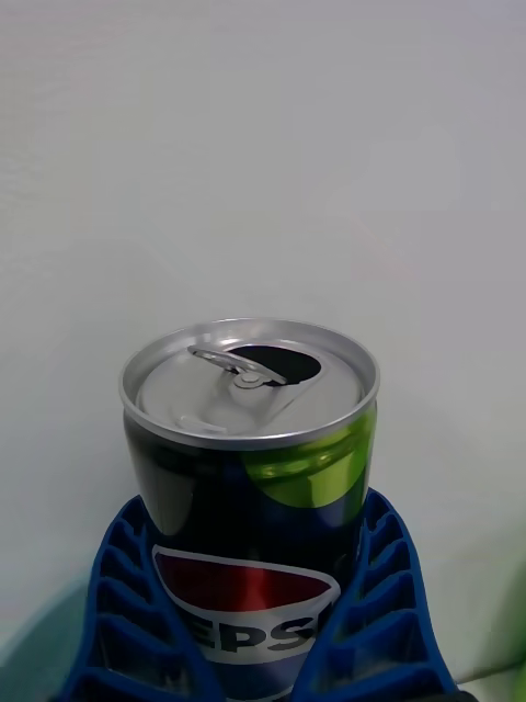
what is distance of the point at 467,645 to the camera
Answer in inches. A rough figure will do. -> Approx. 13 in.
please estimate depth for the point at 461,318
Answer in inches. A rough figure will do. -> Approx. 8 in.
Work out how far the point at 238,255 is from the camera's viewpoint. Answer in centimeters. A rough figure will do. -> Approx. 17 cm.
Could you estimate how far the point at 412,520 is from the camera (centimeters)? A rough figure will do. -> Approx. 26 cm.
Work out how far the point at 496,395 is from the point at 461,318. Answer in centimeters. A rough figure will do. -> Approx. 6 cm.
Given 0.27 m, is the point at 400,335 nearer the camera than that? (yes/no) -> Yes.
